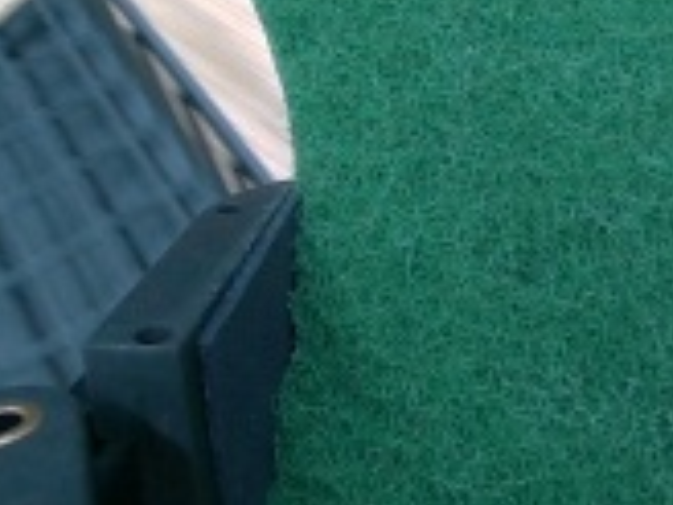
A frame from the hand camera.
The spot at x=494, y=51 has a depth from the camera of nine centimetres.
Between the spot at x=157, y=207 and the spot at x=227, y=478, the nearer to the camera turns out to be the spot at x=227, y=478.
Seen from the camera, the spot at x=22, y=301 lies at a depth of thirty centimetres.
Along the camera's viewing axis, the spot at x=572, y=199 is nine centimetres out.
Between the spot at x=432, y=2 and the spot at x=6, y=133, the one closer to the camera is the spot at x=432, y=2.
